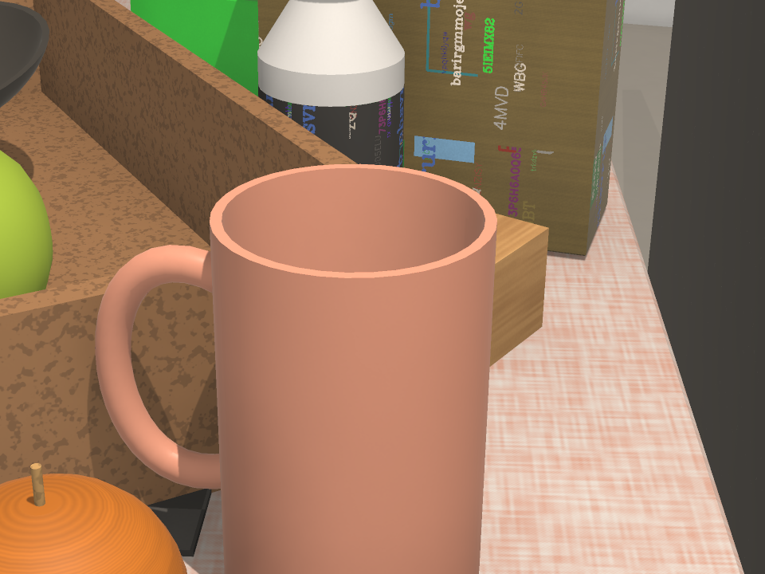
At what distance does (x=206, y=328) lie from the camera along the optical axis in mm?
425

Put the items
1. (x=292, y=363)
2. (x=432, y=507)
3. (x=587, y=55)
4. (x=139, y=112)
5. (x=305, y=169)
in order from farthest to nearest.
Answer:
(x=139, y=112), (x=587, y=55), (x=305, y=169), (x=432, y=507), (x=292, y=363)

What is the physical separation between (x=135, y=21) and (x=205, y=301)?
26.4 centimetres

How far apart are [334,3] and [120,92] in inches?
6.39

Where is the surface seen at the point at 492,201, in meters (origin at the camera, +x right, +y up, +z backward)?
(0.046, 0.036, -0.605)

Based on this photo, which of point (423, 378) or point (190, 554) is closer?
point (423, 378)

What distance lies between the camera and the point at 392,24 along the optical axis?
0.585m

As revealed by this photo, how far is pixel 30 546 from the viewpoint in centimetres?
32.5

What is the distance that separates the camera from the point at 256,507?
37.6cm

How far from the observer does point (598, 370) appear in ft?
1.711

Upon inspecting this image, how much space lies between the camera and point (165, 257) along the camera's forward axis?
0.383 meters

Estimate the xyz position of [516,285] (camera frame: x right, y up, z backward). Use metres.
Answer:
(0.048, 0.000, -0.524)

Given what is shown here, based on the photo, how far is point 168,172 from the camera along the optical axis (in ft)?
2.075

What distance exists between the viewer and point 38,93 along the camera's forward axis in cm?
78.0

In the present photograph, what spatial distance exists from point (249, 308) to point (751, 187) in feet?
3.148

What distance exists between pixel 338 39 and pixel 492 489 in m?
0.185

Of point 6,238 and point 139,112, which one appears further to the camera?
point 139,112

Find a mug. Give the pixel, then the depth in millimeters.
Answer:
[331,369], 348 millimeters
